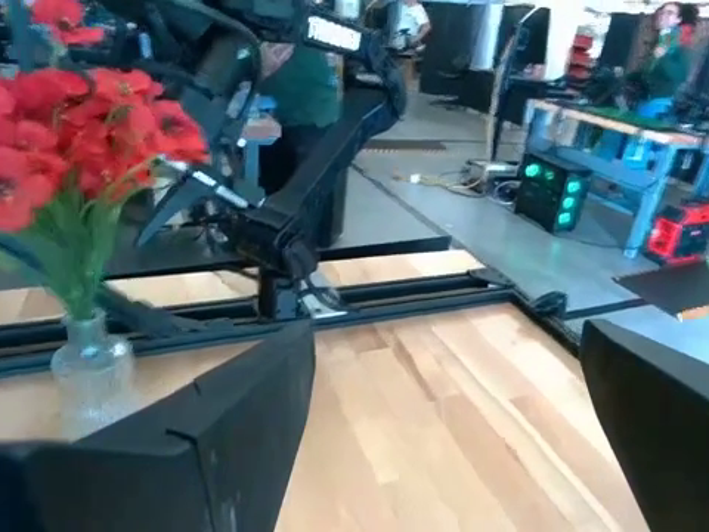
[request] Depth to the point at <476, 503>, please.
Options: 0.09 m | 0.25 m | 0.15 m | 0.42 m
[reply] 0.42 m
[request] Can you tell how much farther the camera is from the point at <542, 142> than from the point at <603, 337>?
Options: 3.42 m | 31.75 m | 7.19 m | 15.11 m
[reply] 3.42 m
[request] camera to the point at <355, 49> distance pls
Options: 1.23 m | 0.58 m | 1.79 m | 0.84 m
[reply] 0.58 m
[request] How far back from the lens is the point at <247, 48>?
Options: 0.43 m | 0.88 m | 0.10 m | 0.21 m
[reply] 0.43 m
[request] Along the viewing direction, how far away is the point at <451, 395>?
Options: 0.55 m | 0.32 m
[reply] 0.55 m
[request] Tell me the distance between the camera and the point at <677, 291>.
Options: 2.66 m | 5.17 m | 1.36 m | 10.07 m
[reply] 2.66 m
